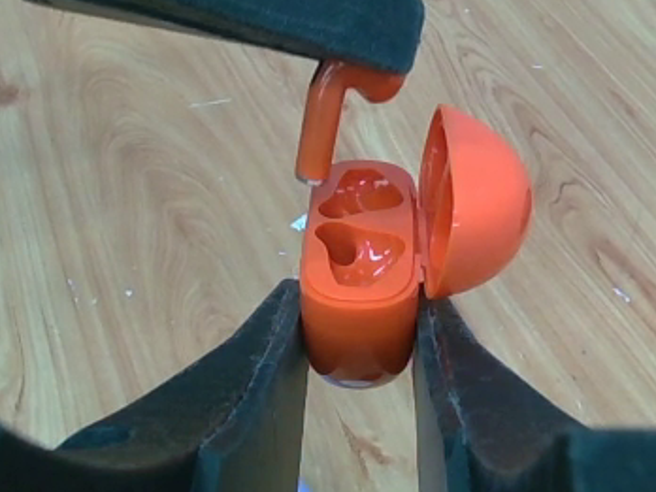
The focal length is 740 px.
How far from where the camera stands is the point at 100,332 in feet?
1.05

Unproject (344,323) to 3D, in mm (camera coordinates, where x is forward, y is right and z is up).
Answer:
(121, 3, -12)

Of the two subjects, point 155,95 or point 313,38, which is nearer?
point 313,38

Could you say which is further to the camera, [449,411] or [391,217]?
[391,217]

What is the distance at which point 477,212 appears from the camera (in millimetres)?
116

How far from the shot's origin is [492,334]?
0.33 metres

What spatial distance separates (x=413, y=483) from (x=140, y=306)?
13.8cm

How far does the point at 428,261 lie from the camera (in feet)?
0.41

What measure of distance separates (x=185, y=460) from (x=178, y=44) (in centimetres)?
39.7

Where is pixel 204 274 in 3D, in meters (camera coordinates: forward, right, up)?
(0.341, -0.055, -0.012)

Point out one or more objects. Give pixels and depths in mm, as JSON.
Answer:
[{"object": "orange earbud", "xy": [323, 119], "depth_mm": 125}, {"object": "orange charging case", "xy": [359, 251], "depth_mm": 132}]

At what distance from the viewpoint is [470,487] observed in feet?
0.19

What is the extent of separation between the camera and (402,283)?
0.12m

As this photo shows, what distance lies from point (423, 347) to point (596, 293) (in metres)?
0.27

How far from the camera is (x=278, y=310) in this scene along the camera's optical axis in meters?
0.13

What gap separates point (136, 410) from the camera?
0.287 feet

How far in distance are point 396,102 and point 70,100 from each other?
0.18 m

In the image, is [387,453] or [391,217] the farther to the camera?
[387,453]
